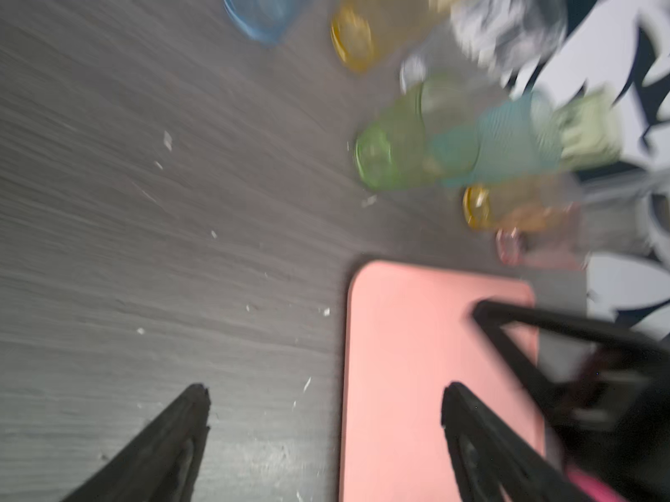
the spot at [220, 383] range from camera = 20.0 centimetres.
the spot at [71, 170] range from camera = 15.8 centimetres.
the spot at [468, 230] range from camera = 40.5 centimetres.
